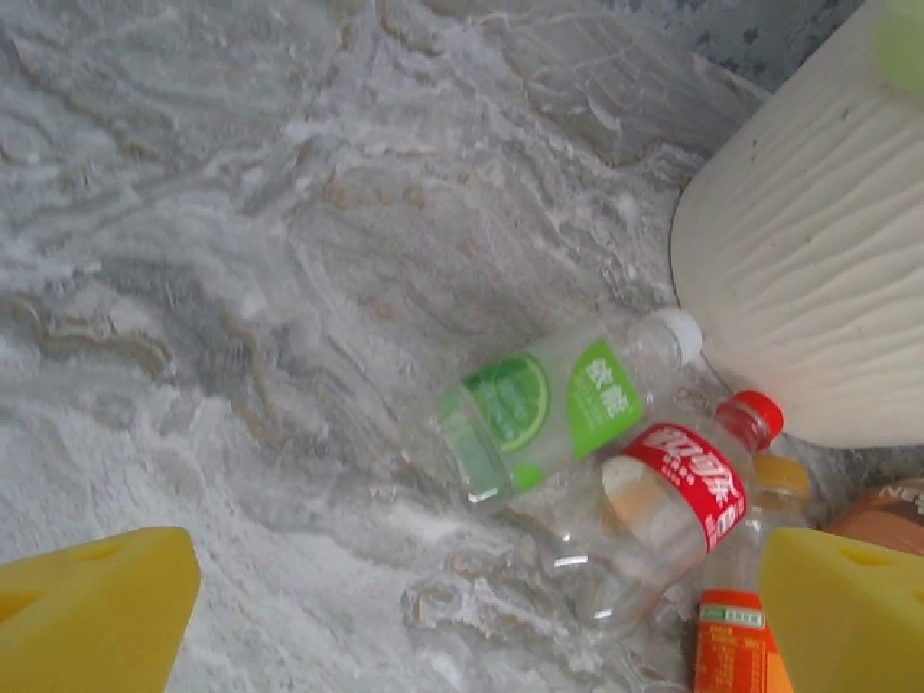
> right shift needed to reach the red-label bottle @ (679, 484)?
Yep.
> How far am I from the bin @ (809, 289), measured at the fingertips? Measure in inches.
9.6 in.
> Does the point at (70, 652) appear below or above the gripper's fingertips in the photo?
Below.
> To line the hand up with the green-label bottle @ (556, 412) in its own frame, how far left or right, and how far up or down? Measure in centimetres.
Right by 3.5 cm; down by 5.9 cm.
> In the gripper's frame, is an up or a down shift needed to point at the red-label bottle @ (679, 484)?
Down.
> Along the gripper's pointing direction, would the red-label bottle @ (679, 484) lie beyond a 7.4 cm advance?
Yep.
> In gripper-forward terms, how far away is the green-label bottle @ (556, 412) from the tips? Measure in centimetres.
14.1 cm.
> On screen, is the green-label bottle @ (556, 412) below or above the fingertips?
Above.
